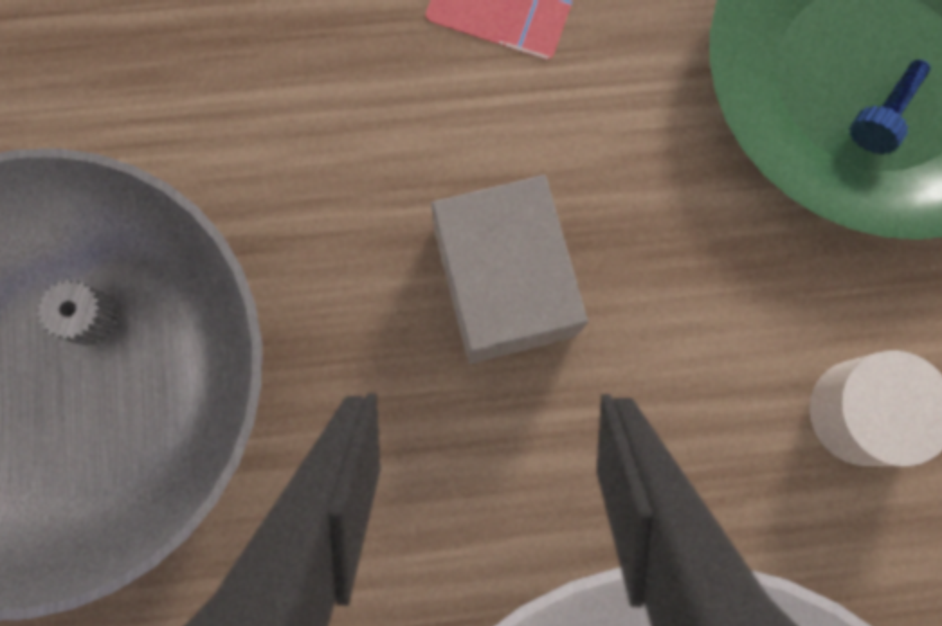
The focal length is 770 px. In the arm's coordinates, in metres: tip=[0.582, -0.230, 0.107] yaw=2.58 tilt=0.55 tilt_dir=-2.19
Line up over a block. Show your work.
Block: pixel (508, 268)
Where the gripper would land: (474, 447)
Error right in the picture ≈ 0.011 m
Error up in the picture ≈ 0.060 m
Picture right, in the arm's axes = (cos(yaw), sin(yaw)) = (cos(2.58), sin(2.58)) = (-0.846, 0.533)
Picture up, in the arm's axes = (-sin(yaw), cos(yaw)) = (-0.533, -0.846)
Move = error right × picture right + error up × picture up = 0.011 × (-0.846, 0.533) + 0.060 × (-0.533, -0.846) = (-0.041, -0.045) m
Target = tip + move = (0.582, -0.230) + (-0.041, -0.045) = (0.541, -0.275) m
Distance to move = √((-0.041)² + (-0.045)²) = 0.061 m
Lined up already (within 0.02 m)? 0.061 ≥ 0.02, so no
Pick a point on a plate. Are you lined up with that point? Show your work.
Plate: pixel (852, 65)
Where the gripper would land: (474, 447)
Error right in the picture ≈ 0.150 m
Error up in the picture ≈ 0.151 m
Picture right, in the arm's axes = (cos(yaw), sin(yaw)) = (cos(2.58), sin(2.58)) = (-0.846, 0.533)
Picture up, in the arm's axes = (-sin(yaw), cos(yaw)) = (-0.533, -0.846)
Move = error right × picture right + error up × picture up = 0.150 × (-0.846, 0.533) + 0.151 × (-0.533, -0.846) = (-0.207, -0.048) m
Target = tip + move = (0.582, -0.230) + (-0.207, -0.048) = (0.375, -0.278) m
Distance to move = √((-0.207)² + (-0.048)²) = 0.212 m
Lined up (within 0.02 m)? 0.212 ≥ 0.02, so no
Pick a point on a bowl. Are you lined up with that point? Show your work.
Bowl: pixel (51, 421)
Where the gripper would land: (474, 447)
Error right in the picture ≈ -0.150 m
Error up in the picture ≈ 0.009 m
Picture right, in the arm's axes = (cos(yaw), sin(yaw)) = (cos(2.58), sin(2.58)) = (-0.846, 0.533)
Picture up, in the arm's axes = (-sin(yaw), cos(yaw)) = (-0.533, -0.846)
Move = error right × picture right + error up × picture up = -0.150 × (-0.846, 0.533) + 0.009 × (-0.533, -0.846) = (0.122, -0.088) m
Target = tip + move = (0.582, -0.230) + (0.122, -0.088) = (0.704, -0.318) m
Distance to move = √(0.122² + (-0.088)²) = 0.150 m
Lined up (within 0.02 m)? 0.150 ≥ 0.02, so no
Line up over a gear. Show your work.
Gear: pixel (78, 313)
Where the gripper would land: (474, 447)
Error right in the picture ≈ -0.136 m
Error up in the picture ≈ 0.045 m
Picture right, in the arm's axes = (cos(yaw), sin(yaw)) = (cos(2.58), sin(2.58)) = (-0.846, 0.533)
Picture up, in the arm's axes = (-sin(yaw), cos(yaw)) = (-0.533, -0.846)
Move = error right × picture right + error up × picture up = -0.136 × (-0.846, 0.533) + 0.045 × (-0.533, -0.846) = (0.091, -0.111) m
Target = tip + move = (0.582, -0.230) + (0.091, -0.111) = (0.673, -0.341) m
Distance to move = √(0.091² + (-0.111)²) = 0.144 m
Lined up already (within 0.02 m)? 0.144 ≥ 0.02, so no
